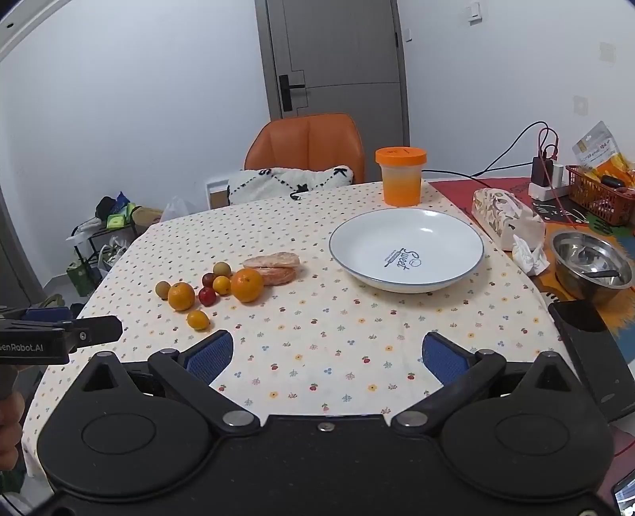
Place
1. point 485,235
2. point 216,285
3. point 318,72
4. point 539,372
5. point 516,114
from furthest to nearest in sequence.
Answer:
point 318,72
point 516,114
point 485,235
point 216,285
point 539,372

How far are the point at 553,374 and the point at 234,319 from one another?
0.332 meters

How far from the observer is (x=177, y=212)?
1592mm

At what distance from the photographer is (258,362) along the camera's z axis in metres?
0.281

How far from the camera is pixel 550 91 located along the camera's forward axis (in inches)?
23.10

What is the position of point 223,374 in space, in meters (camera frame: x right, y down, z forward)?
(-0.103, 0.112, 0.271)

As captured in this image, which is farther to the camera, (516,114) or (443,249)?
(516,114)

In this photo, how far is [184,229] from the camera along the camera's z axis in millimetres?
622

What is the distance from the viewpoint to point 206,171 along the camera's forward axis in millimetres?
1722

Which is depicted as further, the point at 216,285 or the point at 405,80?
the point at 405,80

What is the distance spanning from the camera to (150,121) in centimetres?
148.3

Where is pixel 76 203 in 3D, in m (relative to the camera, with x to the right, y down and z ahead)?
(-1.889, -0.451, 1.615)

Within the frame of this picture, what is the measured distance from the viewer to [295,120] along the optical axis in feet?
3.545

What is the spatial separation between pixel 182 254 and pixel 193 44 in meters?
1.610

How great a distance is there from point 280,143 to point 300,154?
3.56 inches

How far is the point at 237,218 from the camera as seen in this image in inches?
24.63

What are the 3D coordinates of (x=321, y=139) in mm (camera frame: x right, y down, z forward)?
(-19, -459, 1038)

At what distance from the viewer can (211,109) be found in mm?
1534

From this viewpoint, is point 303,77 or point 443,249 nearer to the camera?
point 443,249

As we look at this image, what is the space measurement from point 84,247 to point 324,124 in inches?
75.52

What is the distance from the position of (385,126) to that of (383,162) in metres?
1.410

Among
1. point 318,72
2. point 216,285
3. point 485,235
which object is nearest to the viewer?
point 216,285

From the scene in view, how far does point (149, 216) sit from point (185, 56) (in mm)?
1042
